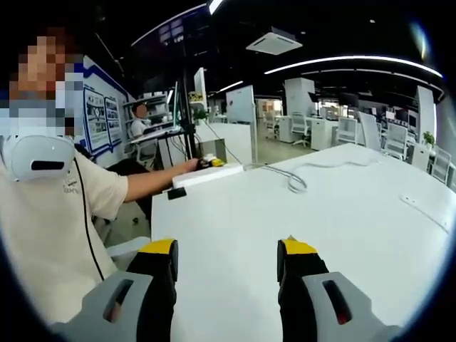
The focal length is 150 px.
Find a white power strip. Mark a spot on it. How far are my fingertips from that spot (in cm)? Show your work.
Where the fingertips would meet: at (240, 234), depth ≈ 12.8 cm
White power strip: at (201, 176), depth ≈ 44.2 cm
Forward = object depth - fingertip depth = 44.2 - 12.8 = 31.4 cm
Right of the fingertips ≈ -8.7 cm
Down from the fingertips ≈ -4.6 cm
Straight-line distance = √(forward² + right² + down²) = √(31.4² + (-8.7)² + (-4.6)²) = 32.9 cm
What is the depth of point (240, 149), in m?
2.016
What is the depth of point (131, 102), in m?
3.587
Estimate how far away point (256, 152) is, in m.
2.402
